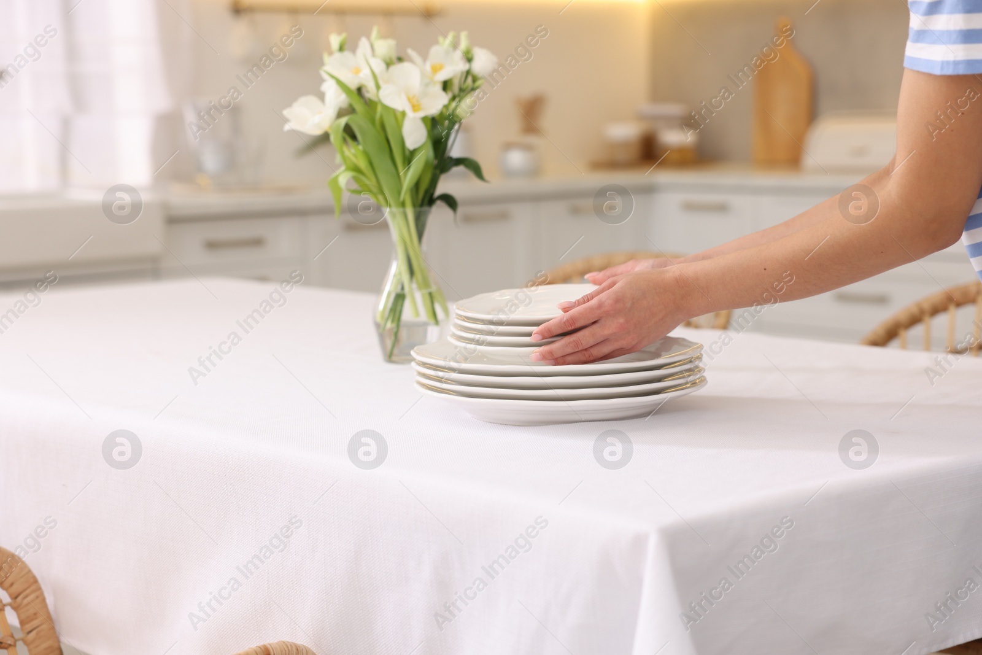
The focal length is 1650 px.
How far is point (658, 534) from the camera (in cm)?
121.6
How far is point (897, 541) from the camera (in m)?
1.322
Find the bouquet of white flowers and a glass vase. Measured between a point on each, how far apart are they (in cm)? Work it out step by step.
Bouquet of white flowers: pixel (398, 145), depth ≈ 169.1 cm
Glass vase: pixel (407, 290), depth ≈ 173.7 cm
Difference across the image ≈ 14.7 cm
Depth difference = 173.7 - 169.1 = 4.6 cm
Straight-line distance = √(difference across the image² + depth difference²) = √(14.7² + 4.6²) = 15.4 cm
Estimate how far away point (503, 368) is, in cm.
144.8
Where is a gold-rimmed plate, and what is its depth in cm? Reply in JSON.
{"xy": [563, 407], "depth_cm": 143.5}
